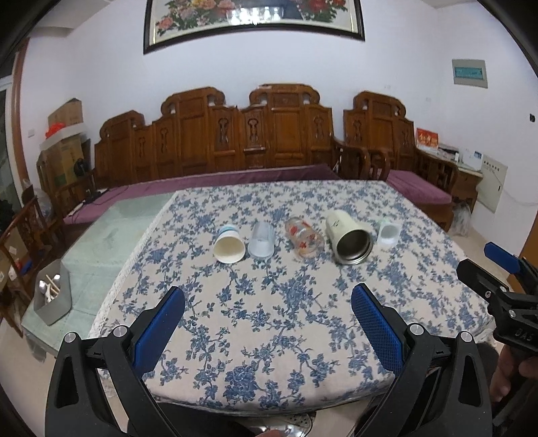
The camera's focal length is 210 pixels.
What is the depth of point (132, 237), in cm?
56.5
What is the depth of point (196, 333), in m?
0.305
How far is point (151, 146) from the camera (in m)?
1.377
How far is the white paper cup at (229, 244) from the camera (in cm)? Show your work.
Real size ≈ 7.3 cm
Endpoints: (213, 253), (242, 238)
Apparent size = √((242 - 213)² + (253 - 238)²) = 33 px
Distance from the camera = focal length × real size / apparent size = 210 × 7.3 / 33 = 46.5 cm
